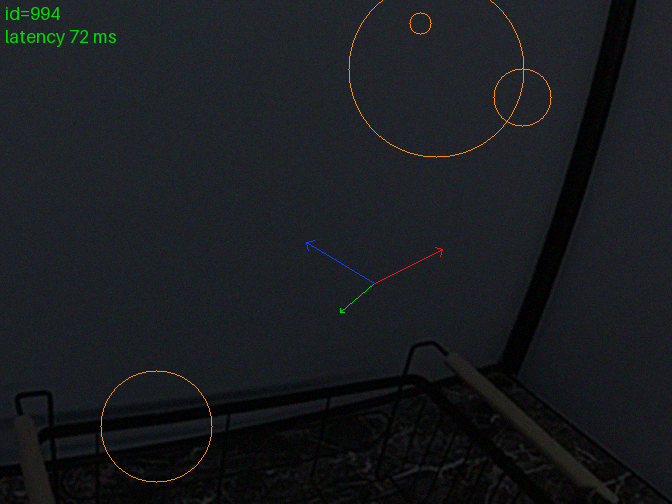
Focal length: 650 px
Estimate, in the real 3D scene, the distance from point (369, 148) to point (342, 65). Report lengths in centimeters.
11.2 cm.
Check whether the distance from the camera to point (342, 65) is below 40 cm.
No.
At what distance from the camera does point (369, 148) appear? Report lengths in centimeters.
75.0 cm.
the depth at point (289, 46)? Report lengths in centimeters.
63.3 cm.
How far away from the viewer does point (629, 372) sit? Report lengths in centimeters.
96.7 cm.
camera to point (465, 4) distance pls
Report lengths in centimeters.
74.0 cm.
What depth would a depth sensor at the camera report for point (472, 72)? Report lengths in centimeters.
79.4 cm.
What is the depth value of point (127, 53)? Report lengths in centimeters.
54.2 cm.
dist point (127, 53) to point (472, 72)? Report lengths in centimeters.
44.5 cm.
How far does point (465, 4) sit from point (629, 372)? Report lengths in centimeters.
62.9 cm.
